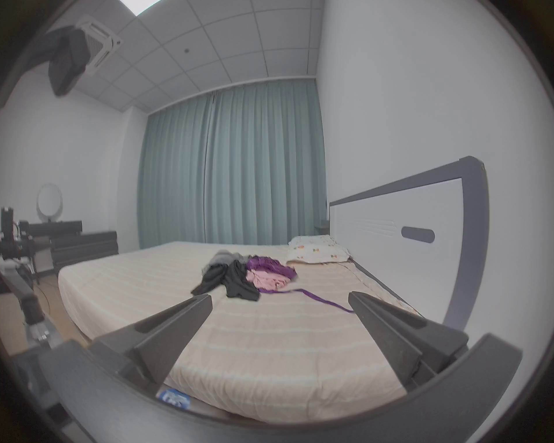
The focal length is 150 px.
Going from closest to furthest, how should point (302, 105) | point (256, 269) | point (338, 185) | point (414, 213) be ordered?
point (414, 213) → point (256, 269) → point (338, 185) → point (302, 105)

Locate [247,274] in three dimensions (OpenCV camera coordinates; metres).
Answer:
(-0.151, 0.272, 0.740)

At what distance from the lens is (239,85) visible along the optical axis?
189.4 cm

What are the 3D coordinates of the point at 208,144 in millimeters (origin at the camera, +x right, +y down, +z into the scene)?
(-1035, -1166, 1996)

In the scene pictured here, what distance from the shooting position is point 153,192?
2.167 meters

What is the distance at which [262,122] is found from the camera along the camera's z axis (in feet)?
6.295

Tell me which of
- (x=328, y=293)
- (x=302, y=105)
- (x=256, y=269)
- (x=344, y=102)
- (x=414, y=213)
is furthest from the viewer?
(x=302, y=105)

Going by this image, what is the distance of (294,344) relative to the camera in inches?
12.62

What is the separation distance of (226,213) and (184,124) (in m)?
1.788

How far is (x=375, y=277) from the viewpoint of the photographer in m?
0.619

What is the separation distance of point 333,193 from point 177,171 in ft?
7.679

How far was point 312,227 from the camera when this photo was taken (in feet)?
6.368

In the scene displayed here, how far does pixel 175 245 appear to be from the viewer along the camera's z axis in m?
1.531

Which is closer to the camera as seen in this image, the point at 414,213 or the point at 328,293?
the point at 414,213

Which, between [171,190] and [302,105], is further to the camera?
[171,190]

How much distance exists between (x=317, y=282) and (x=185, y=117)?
3085 mm

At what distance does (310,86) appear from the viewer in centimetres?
180.1

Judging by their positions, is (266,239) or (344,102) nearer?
(344,102)

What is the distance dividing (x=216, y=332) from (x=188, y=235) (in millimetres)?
2126

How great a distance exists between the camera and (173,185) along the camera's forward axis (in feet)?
6.905

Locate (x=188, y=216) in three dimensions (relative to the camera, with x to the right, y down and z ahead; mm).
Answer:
(-1363, -78, 2098)

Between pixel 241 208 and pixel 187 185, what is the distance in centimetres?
96.9

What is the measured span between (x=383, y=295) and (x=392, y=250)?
0.612ft
